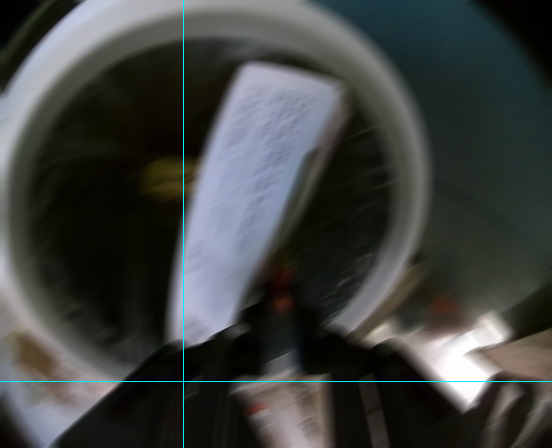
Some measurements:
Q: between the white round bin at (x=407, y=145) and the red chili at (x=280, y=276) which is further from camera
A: It would be the red chili.
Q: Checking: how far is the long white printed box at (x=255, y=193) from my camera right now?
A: Maybe 9.7 centimeters.
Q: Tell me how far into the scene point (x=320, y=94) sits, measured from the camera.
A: 7.2 centimeters or so.
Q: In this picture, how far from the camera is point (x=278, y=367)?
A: Close to 16.5 centimeters.
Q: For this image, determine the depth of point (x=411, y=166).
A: It's about 9.2 centimeters away.
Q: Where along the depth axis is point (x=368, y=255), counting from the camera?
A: I'd estimate 16.0 centimeters.
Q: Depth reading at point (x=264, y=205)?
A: I'd estimate 9.8 centimeters.
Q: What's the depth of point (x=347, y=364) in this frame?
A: Looks like 5.8 centimeters.
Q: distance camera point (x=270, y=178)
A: It's 9.3 centimeters away.
